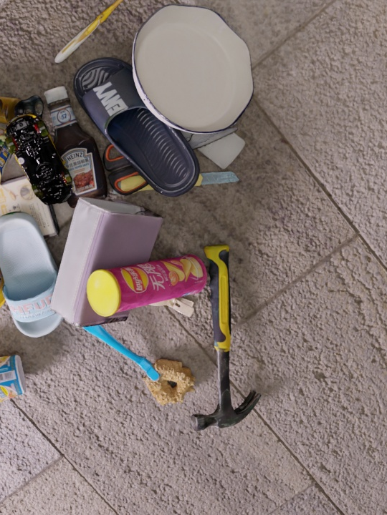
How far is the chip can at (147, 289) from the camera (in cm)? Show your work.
Edge pixels: (86, 295), (207, 275)
Real size across the line of sight ≈ 19.6 cm
Apparent size = √((207 − 86)² + (295 − 275)²) = 123 px
Focal length ≈ 660 px
Distance = focal length × real size ÷ apparent size = 660 × 19.6 ÷ 123 = 105.2 cm
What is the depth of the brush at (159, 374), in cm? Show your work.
Edge pixels: (100, 325), (178, 403)
Real size across the line of sight ≈ 19.3 cm
Apparent size = √((178 − 100)² + (403 − 325)²) = 110 px
Distance = focal length × real size ÷ apparent size = 660 × 19.3 ÷ 110 = 115.8 cm
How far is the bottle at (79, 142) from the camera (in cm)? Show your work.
Edge pixels: (52, 88), (98, 198)
Real size across the line of sight ≈ 19.7 cm
Apparent size = √((98 − 52)² + (198 − 88)²) = 119 px
Distance = focal length × real size ÷ apparent size = 660 × 19.7 ÷ 119 = 109.3 cm
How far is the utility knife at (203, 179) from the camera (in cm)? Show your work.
Edge pixels: (113, 184), (232, 171)
Real size across the line of sight ≈ 20.1 cm
Apparent size = √((232 − 113)² + (184 − 171)²) = 120 px
Distance = focal length × real size ÷ apparent size = 660 × 20.1 ÷ 120 = 110.6 cm
